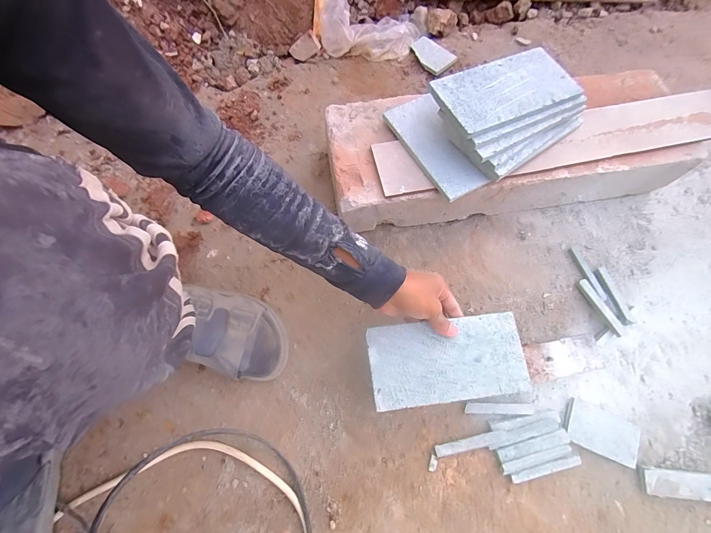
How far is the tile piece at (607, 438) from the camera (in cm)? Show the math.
Edge pixels: (566, 415), (638, 449)
Physical size ≈ 11.4 cm
Size in the image = √((638 − 566)² + (449 − 415)²) = 80 px
Focal length ≈ 330 px
Depth = focal length × physical size ÷ size in the image = 330 × 11.4 ÷ 80 = 47.0 cm
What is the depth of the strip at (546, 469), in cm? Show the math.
Edge pixels: (511, 480), (580, 458)
Physical size ≈ 9.9 cm
Size in the image = √((580 − 511)² + (480 − 458)²) = 72 px
Depth = focal length × physical size ÷ size in the image = 330 × 9.9 ÷ 72 = 45.4 cm
